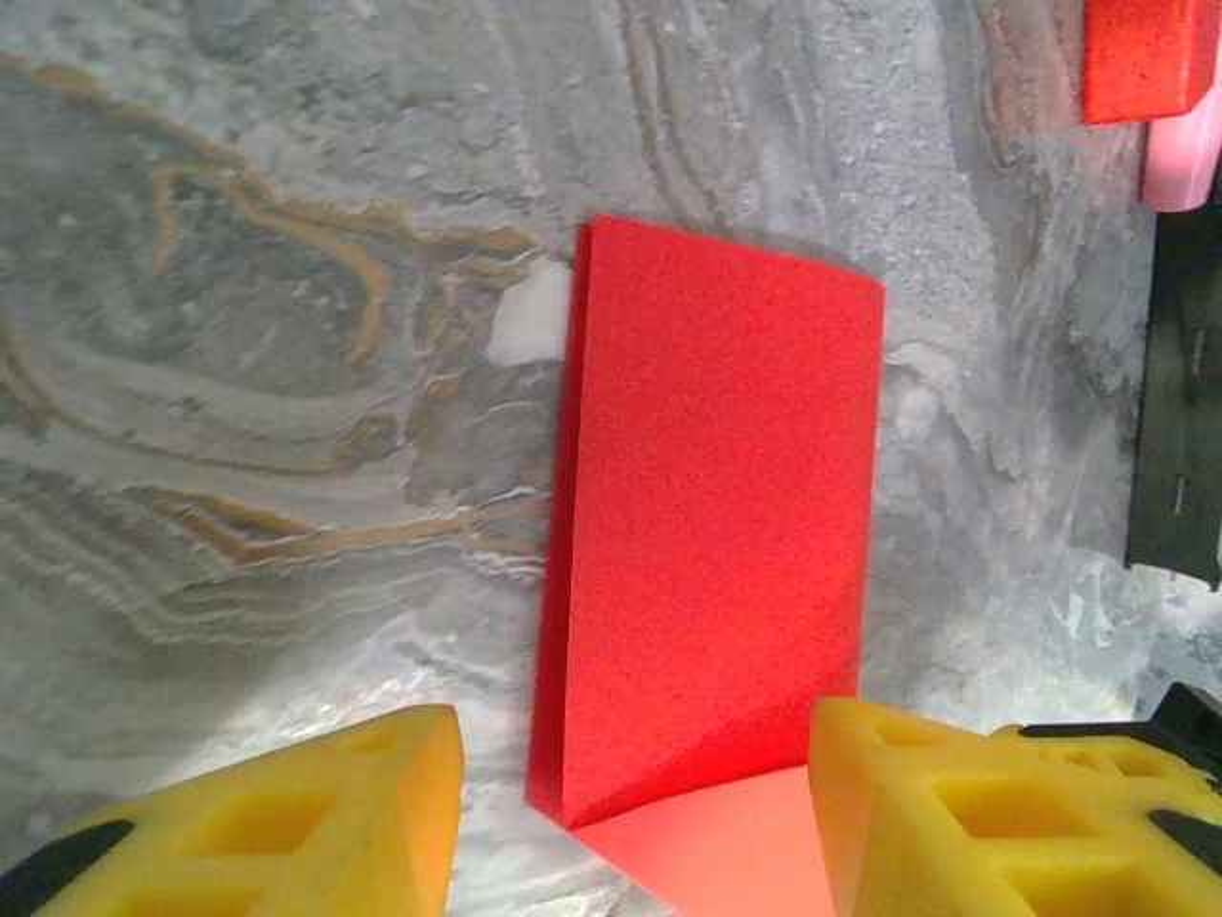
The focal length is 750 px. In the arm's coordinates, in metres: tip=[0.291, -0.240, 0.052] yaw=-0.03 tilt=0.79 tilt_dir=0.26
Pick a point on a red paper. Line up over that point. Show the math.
Red paper: pixel (711, 524)
Going straight down, the gripper lands at: (465, 637)
Error right in the image ≈ 0.052 m
Error up in the image ≈ 0.009 m
Image right, in the arm's axes = (cos(yaw), sin(yaw)) = (cos(-0.03), sin(-0.03)) = (1.000, -0.030)
Image up, in the arm's axes = (-sin(yaw), cos(yaw)) = (0.030, 1.000)
Move = error right · image right + error up · image up = 0.052 · (1.000, -0.030) + 0.009 · (0.030, 1.000) = (0.052, 0.007) m
Target = tip + move = (0.291, -0.240) + (0.052, 0.007) = (0.343, -0.233) m
Length of the move = √(0.052² + 0.007²) = 0.052 m
Lined up before moving (within 0.02 m)? 0.052 ≥ 0.02, so no
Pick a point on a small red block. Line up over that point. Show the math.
Small red block: pixel (1152, 48)
Going straight down, the gripper lands at: (465, 637)
Error right in the image ≈ 0.233 m
Error up in the image ≈ 0.123 m
Image right, in the arm's axes = (cos(yaw), sin(yaw)) = (cos(-0.03), sin(-0.03)) = (1.000, -0.030)
Image up, in the arm's axes = (-sin(yaw), cos(yaw)) = (0.030, 1.000)
Move = error right · image right + error up · image up = 0.233 · (1.000, -0.030) + 0.123 · (0.030, 1.000) = (0.237, 0.116) m
Target = tip + move = (0.291, -0.240) + (0.237, 0.116) = (0.528, -0.124) m
Length of the move = √(0.237² + 0.116²) = 0.264 m
Lined up before moving (within 0.02 m)? 0.264 ≥ 0.02, so no
